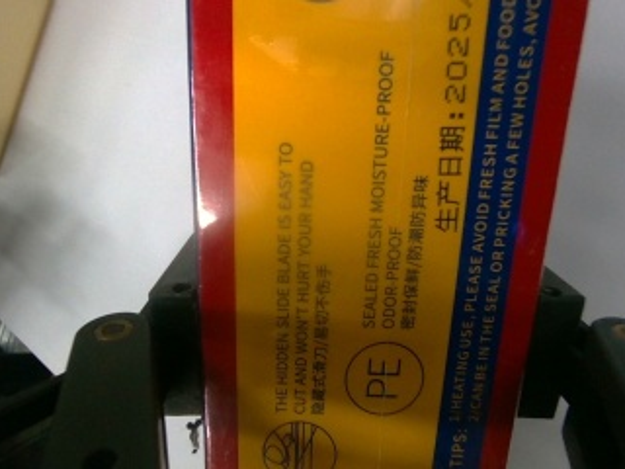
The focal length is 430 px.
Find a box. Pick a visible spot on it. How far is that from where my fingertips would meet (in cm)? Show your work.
Where the fingertips would meet: pixel (335, 259), depth: about 11.2 cm
Box: pixel (381, 106), depth: about 6.1 cm
Forward = object depth - fingertip depth = 6.1 - 11.2 = -5.1 cm
Right of the fingertips: about 0.3 cm
Down from the fingertips: about -2.5 cm
Straight-line distance = sqrt(forward^2 + right^2 + down^2) = sqrt((-5.1)^2 + 0.3^2 + (-2.5)^2) = 5.7 cm
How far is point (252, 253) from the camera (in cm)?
6.8
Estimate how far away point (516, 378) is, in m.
0.07
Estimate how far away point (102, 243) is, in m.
0.29
